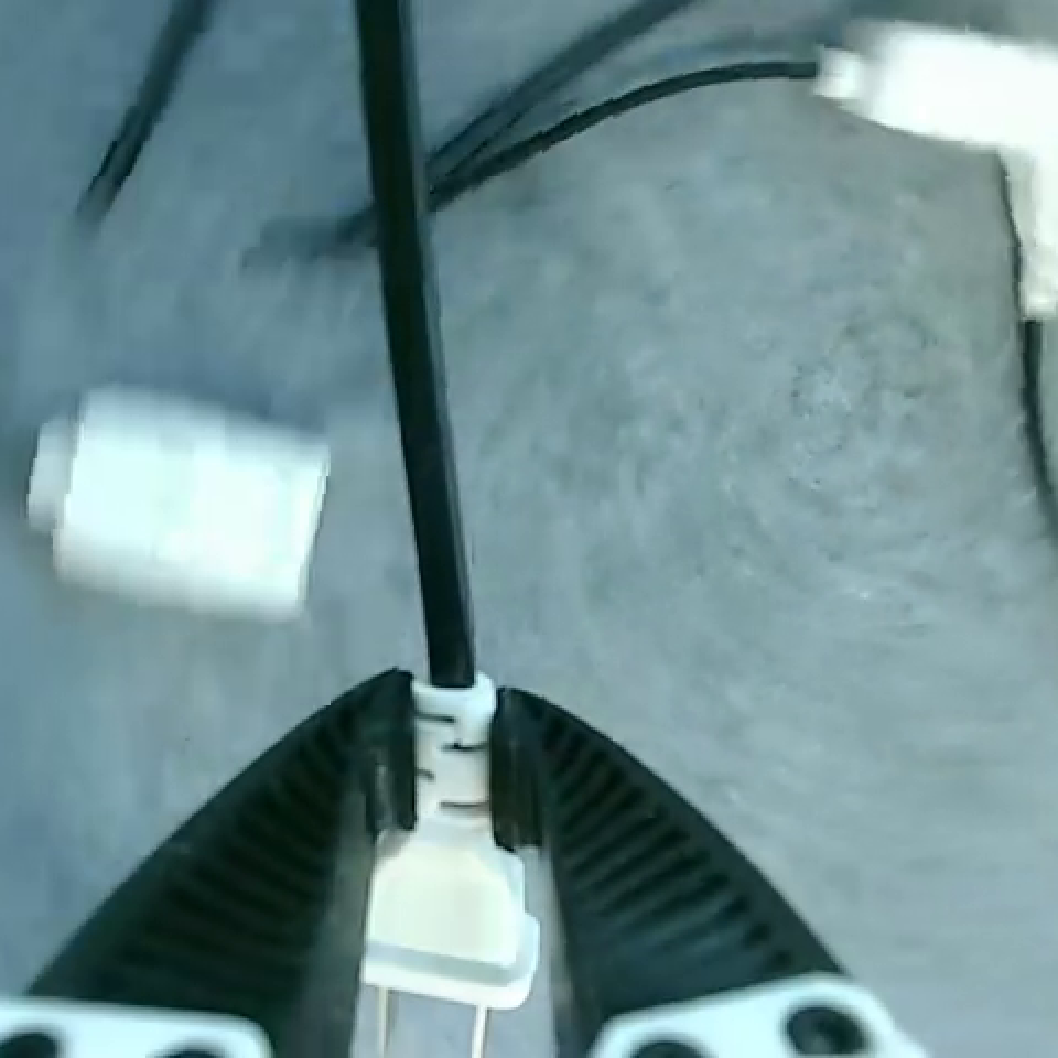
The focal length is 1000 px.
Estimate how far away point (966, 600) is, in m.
0.269
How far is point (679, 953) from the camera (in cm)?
8.5
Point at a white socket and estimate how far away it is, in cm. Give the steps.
Pixel: (181, 501)
Edge pixels: (32, 475), (318, 527)
Size in the image = √((318 − 32)² + (527 − 475)²) = 291 px
Real size ≈ 6.3 cm
Distance from the camera = focal length × real size ÷ size in the image = 1000 × 6.3 ÷ 291 = 21.6 cm
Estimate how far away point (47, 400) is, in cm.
22.2
